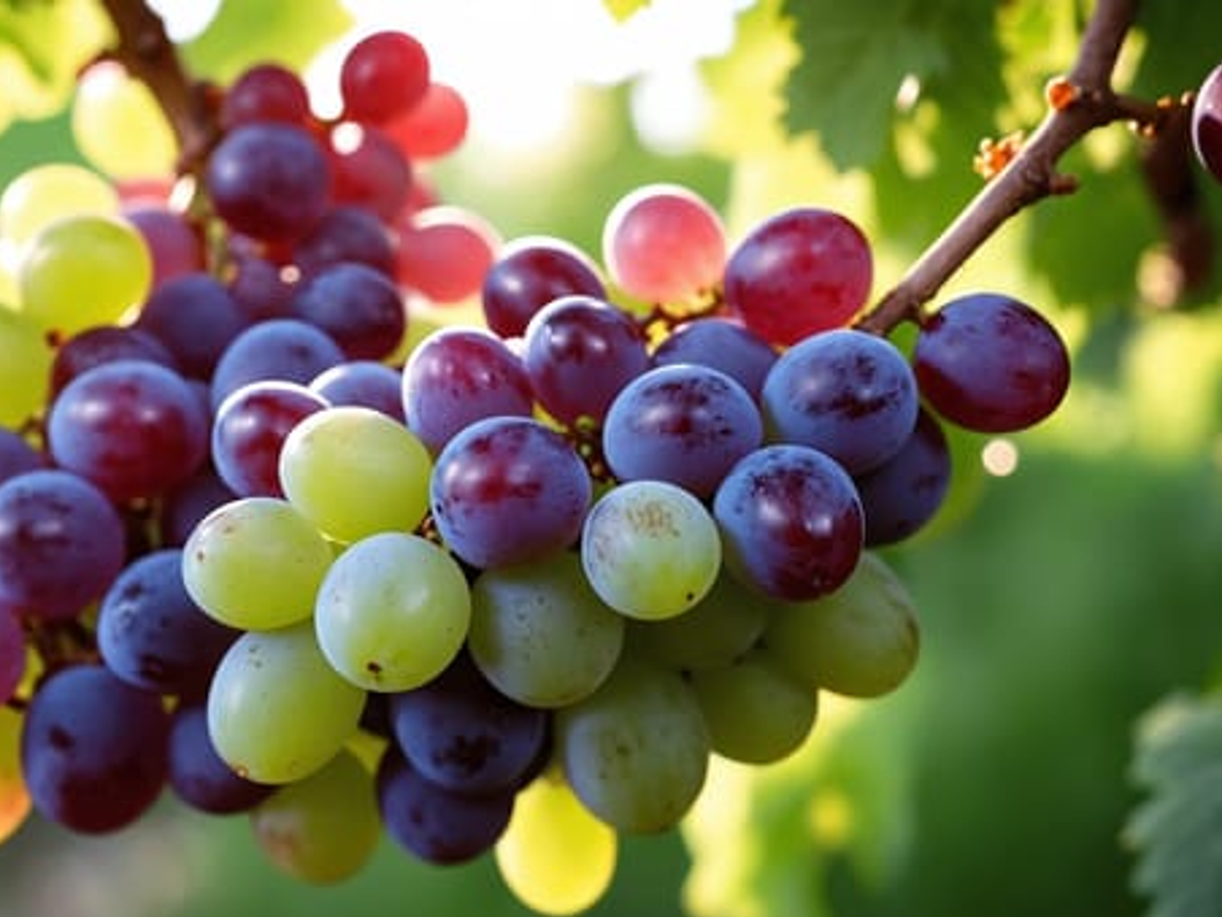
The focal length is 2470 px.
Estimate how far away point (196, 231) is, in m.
0.35
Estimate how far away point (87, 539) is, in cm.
30.1
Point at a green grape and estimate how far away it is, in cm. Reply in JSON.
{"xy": [636, 747], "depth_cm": 28.9}
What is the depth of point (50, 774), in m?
0.30
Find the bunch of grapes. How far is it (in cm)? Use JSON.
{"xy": [377, 499], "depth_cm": 28.0}
